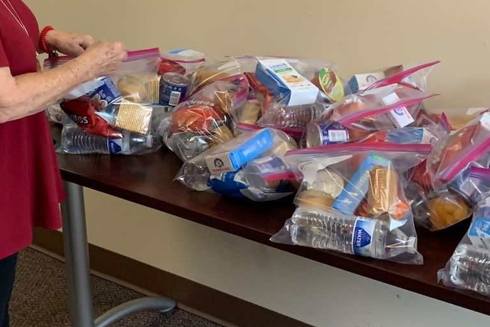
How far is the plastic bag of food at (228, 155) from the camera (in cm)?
159.1
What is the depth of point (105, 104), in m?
1.832
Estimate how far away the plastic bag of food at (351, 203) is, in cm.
143.7
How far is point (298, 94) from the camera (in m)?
1.701
